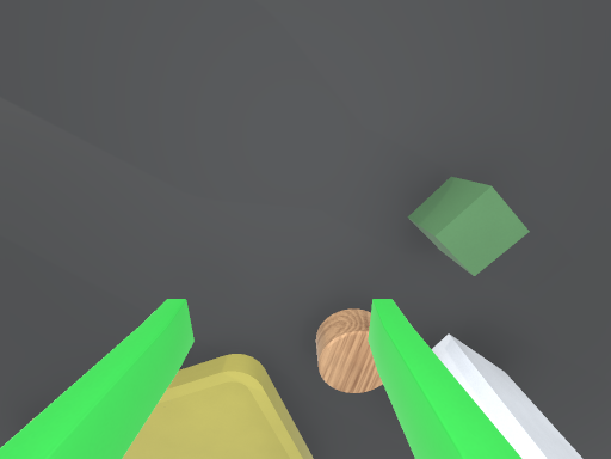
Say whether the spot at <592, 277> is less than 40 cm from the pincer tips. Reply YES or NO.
YES

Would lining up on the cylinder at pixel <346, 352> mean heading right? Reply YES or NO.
YES

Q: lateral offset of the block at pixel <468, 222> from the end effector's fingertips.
right by 8 cm

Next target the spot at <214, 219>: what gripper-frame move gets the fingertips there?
left by 4 cm; up by 3 cm; forward by 4 cm

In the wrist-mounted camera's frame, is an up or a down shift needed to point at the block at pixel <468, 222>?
up

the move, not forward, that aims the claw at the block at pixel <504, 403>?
right by 10 cm; down by 4 cm

